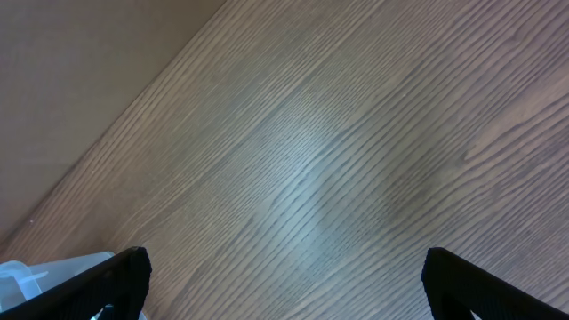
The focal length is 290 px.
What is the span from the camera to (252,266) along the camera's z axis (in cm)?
38.5

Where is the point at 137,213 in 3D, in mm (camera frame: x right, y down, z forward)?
(-215, 82, 426)

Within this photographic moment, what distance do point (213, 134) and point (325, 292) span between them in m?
0.256

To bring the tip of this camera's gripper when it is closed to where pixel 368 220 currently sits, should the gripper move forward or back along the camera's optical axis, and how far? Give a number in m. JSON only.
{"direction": "forward", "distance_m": 0.261}

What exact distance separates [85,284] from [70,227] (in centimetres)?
48.4

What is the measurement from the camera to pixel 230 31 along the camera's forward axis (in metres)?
0.411

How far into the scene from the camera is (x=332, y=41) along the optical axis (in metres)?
0.379

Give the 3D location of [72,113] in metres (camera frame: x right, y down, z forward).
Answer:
(-0.278, -0.060, 0.379)

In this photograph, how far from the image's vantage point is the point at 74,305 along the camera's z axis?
0.208 feet

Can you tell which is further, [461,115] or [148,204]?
[148,204]

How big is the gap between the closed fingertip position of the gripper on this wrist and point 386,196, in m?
0.289

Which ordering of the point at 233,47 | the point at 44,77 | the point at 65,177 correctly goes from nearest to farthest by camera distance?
the point at 44,77, the point at 233,47, the point at 65,177

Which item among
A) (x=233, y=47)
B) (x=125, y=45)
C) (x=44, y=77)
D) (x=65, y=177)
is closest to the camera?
(x=44, y=77)

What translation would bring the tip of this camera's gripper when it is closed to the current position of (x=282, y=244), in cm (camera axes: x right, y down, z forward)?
(0.1, 7.7, 28.3)

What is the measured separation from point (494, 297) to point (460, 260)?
0.053ft

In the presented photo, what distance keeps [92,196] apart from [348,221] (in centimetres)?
38.7

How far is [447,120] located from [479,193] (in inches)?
3.63

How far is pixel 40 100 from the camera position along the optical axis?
334 millimetres

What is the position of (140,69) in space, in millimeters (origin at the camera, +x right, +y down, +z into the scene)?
(-199, -126, 404)

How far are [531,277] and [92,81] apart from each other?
568 mm

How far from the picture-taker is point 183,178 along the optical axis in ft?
1.357

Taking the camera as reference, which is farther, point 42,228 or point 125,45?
point 42,228

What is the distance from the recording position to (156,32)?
37.5cm

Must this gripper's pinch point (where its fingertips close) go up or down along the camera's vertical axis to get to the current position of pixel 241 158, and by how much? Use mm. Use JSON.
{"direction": "up", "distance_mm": 35}

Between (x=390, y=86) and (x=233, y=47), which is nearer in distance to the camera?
(x=390, y=86)

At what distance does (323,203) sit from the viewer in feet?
1.213

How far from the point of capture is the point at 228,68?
16.07 inches
